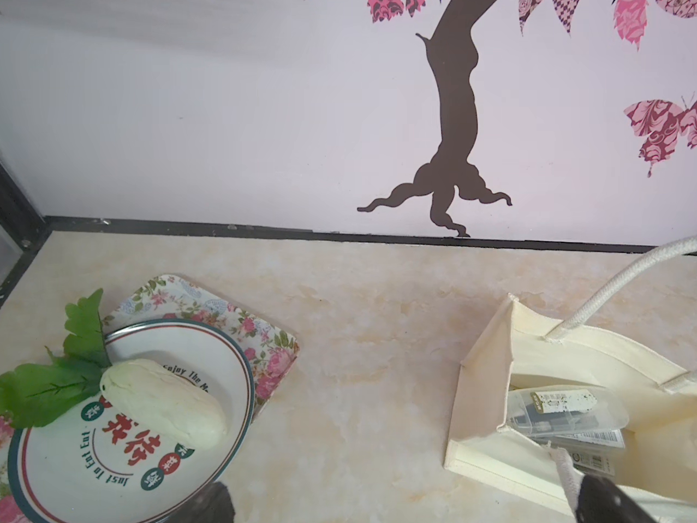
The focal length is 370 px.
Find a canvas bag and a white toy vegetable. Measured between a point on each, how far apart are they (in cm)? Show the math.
Canvas bag: pixel (686, 469), depth ≈ 32.7 cm
White toy vegetable: pixel (162, 401), depth ≈ 32.7 cm
Difference in the image plane ≈ 47.2 cm
Depth difference = 32.7 − 32.7 = 0.0 cm
Total distance = √(difference in the image plane² + depth difference²) = √(47.2² + 0.0²) = 47.2 cm
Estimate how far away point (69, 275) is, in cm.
44.9
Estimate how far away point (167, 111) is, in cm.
43.7
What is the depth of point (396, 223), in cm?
59.1
